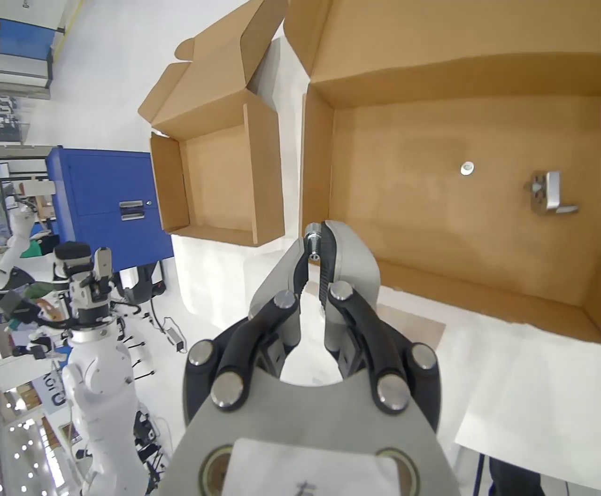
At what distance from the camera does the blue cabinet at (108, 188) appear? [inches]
Approximately 41.7 in
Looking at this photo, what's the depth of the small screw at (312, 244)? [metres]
Approximately 0.127 m
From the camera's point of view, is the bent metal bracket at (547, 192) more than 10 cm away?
Yes
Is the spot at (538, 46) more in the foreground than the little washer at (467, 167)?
Yes
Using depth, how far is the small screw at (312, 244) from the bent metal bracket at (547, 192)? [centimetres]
Approximately 22.8 cm
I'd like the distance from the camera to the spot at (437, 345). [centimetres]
Approximately 29.8 cm
